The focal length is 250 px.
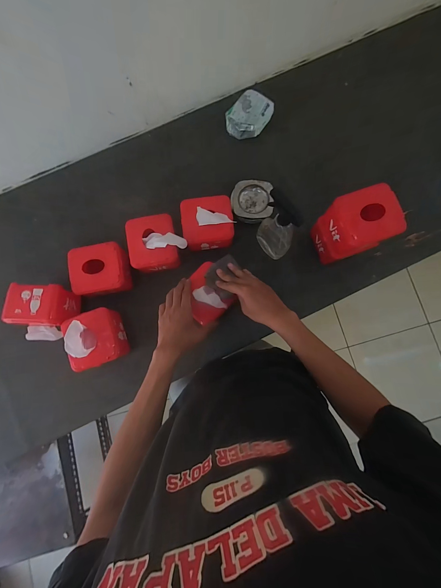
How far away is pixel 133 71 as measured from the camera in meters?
0.63

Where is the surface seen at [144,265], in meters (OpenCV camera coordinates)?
(-0.186, -0.070, 0.600)

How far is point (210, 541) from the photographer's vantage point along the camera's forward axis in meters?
0.19

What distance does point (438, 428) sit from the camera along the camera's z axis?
142.3 cm

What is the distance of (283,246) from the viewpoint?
64.9cm

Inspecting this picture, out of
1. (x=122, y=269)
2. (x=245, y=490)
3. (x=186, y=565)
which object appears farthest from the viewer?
(x=122, y=269)

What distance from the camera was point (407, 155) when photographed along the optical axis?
0.77m

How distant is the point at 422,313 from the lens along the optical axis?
1.38 meters

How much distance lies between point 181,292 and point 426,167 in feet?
2.64

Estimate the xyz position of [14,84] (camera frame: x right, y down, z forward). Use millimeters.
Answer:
(-487, -496, 580)

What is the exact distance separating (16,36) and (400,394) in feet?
7.00

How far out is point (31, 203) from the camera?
714 mm

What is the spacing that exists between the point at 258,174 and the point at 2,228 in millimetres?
748

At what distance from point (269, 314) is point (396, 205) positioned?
34.9 cm

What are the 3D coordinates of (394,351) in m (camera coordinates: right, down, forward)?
(1.058, 0.351, 1.494)

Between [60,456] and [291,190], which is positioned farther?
[60,456]

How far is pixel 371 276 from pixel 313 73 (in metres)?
0.65

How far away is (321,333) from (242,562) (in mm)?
1395

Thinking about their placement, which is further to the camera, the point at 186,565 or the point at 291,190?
the point at 291,190

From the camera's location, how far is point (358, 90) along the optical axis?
76.5 cm

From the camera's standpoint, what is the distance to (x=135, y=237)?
59.8 centimetres

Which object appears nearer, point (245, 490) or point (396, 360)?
point (245, 490)

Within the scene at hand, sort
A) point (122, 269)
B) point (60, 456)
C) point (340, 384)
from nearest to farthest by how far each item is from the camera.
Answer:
point (340, 384) → point (122, 269) → point (60, 456)
